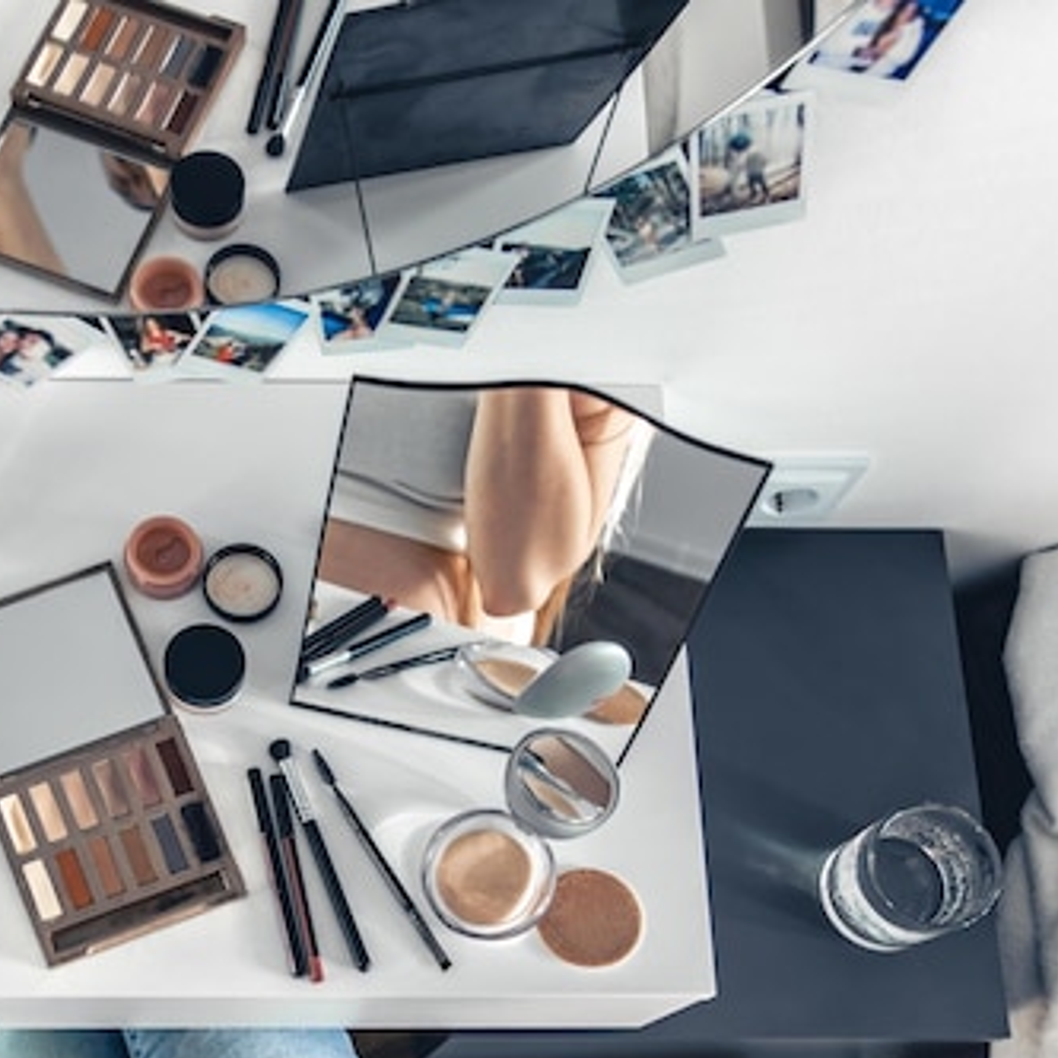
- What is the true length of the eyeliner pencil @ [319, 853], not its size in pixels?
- approximately 0.5 feet
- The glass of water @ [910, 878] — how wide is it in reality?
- approximately 0.3 feet
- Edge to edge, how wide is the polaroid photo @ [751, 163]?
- approximately 0.3 feet
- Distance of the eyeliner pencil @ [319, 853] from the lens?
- approximately 4.2 feet
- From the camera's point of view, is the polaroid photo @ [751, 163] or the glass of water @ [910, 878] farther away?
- the glass of water
